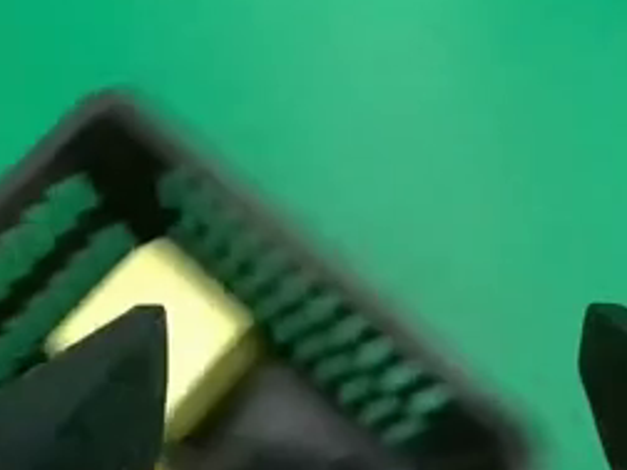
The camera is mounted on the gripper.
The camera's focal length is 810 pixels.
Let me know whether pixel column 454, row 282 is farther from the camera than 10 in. No
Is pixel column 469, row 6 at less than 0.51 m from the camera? Yes
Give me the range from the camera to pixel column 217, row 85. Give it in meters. 0.226 m
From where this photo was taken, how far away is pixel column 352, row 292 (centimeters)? 14.6 cm
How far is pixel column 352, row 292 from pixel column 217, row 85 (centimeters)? 10.1 cm
